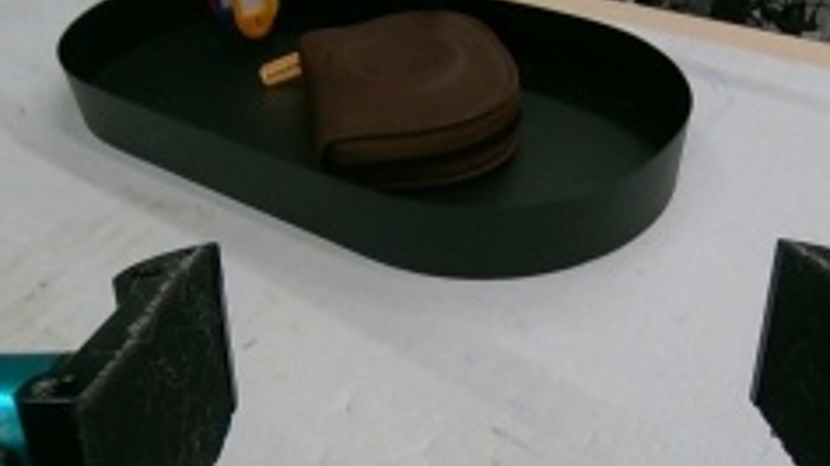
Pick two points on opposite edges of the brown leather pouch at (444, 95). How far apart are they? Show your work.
True size ~ 8.1 cm
Edges: (310, 114), (518, 86)
Size in pixels = sqrt((518 - 310)**2 + (114 - 86)**2) = 210 px
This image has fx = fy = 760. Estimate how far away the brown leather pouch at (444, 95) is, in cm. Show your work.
Distance = focal length * true size / size in pixels = 760 * 8.1 / 210 = 29.3 cm
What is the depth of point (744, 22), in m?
1.763
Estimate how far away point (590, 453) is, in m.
0.204
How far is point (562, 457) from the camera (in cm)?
20.3
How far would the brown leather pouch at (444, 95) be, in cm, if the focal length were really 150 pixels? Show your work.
Distance = focal length * true size / size in pixels = 150 * 8.1 / 210 = 5.8 cm
